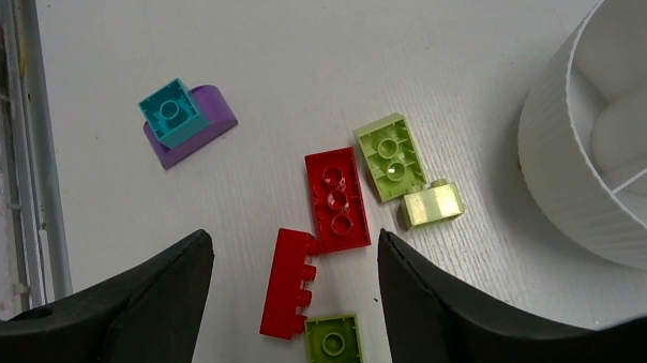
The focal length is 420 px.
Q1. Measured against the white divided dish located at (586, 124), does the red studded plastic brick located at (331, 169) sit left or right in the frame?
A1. left

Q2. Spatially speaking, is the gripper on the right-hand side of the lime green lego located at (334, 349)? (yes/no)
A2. no

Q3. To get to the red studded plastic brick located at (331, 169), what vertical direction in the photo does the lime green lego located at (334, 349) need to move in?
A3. up

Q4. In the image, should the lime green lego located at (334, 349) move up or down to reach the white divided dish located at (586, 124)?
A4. up

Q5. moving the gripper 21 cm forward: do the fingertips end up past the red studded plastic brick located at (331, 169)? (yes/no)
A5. yes

